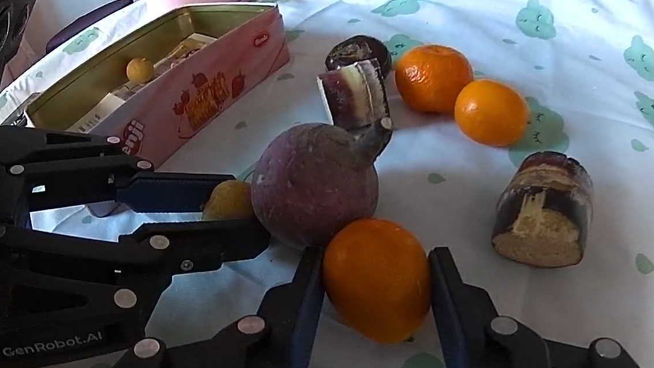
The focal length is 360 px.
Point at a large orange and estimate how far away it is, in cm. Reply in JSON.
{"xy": [490, 113], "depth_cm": 17.4}
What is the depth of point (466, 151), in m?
0.19
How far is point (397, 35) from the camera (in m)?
0.30
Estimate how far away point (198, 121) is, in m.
0.21
